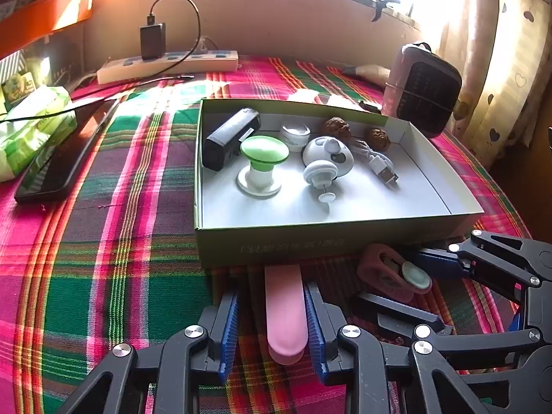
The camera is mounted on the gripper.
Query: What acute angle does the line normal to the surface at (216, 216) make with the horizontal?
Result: 87°
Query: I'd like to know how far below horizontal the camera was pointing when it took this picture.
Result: 47°
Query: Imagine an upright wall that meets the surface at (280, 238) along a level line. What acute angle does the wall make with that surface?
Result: 0°
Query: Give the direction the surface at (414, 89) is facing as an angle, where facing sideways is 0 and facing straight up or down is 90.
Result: 6°
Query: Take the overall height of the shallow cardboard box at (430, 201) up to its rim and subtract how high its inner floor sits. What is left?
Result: 3.6 cm
